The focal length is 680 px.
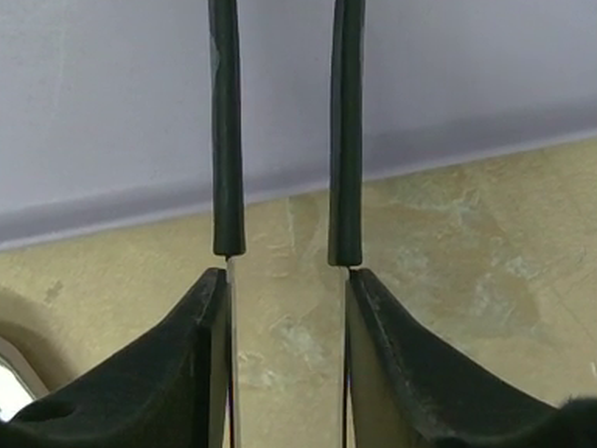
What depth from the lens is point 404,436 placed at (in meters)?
0.07

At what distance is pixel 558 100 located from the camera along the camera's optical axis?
0.21 metres

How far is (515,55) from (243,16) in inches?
3.30

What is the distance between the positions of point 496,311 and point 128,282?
122 mm

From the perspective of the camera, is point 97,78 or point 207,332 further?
point 97,78

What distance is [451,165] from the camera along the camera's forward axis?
0.21m

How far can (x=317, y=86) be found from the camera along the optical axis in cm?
19.9

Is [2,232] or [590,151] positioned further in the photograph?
[590,151]

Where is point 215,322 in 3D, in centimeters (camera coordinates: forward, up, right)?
(11.0, -1.6, -1.4)

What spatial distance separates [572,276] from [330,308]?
0.279 ft

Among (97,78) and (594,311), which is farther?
(594,311)

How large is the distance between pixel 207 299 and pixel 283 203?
9.2cm

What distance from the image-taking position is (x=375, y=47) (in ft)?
0.65

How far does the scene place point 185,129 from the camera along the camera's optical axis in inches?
7.71

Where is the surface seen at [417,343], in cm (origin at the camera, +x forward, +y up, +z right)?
(9.9, -1.7, 1.7)

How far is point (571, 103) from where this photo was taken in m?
0.21

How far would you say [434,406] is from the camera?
7.4cm

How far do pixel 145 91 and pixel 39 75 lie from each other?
29 mm

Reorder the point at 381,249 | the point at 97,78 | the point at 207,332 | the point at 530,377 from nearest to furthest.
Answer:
the point at 207,332 < the point at 97,78 < the point at 381,249 < the point at 530,377

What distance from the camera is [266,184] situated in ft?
0.66

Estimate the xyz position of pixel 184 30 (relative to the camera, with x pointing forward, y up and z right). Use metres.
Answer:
(0.189, 0.055, -0.032)

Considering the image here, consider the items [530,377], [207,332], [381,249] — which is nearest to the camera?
[207,332]

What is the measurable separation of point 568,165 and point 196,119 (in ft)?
0.40
